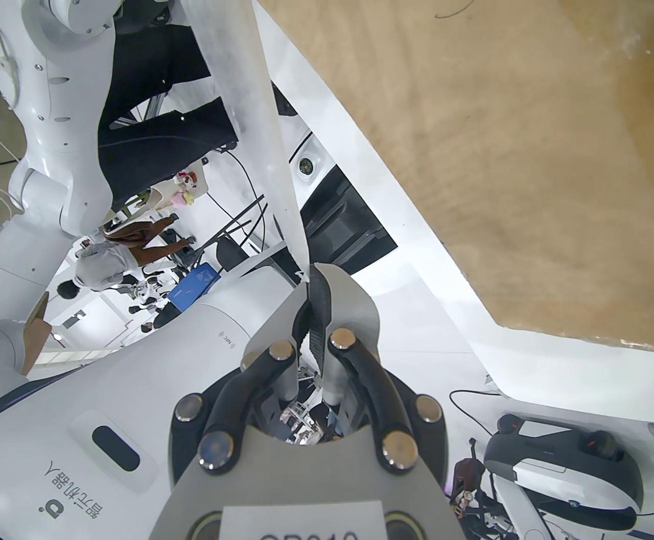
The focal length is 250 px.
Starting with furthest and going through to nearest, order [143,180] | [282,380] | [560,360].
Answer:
[143,180] → [560,360] → [282,380]

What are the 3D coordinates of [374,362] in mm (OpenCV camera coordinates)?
(17, 29, 76)

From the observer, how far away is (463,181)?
0.109 m

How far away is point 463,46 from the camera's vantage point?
0.076 m

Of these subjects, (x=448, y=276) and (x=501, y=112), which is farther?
(x=448, y=276)

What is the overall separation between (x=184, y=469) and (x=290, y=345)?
0.041m

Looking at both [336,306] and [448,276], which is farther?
[448,276]

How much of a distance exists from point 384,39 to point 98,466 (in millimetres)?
444

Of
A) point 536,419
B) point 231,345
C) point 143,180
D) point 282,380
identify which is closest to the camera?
point 282,380

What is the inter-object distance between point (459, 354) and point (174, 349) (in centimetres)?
158.3

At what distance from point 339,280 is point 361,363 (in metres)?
0.038

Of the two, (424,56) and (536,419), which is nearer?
(424,56)

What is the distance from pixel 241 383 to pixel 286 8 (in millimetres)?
162

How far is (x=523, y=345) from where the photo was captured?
345 millimetres

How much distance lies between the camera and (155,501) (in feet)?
0.910

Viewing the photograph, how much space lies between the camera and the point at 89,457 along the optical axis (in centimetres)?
25.3

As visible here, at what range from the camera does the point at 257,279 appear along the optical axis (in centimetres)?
53.0

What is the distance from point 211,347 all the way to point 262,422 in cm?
40.3

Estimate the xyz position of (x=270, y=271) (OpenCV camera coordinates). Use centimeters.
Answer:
(-11.1, 0.8, 56.2)

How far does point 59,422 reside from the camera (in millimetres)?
256

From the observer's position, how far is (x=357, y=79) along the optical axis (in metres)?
0.108

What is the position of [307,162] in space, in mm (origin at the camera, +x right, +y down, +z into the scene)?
(-34, -324, 746)

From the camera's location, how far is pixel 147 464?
29.0 cm
